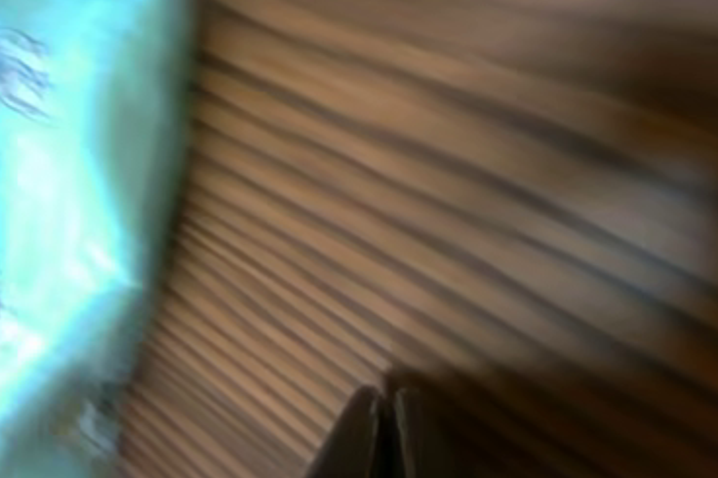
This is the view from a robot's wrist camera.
[request] How far in front of the tool tip does the packet at (12, 125) sit along the tool axis, ignoring sideways offset?
[reply] Approx. 29 mm
[request] From the wrist camera, does the packet at (12, 125) show up left or right of the gripper?
[reply] Left
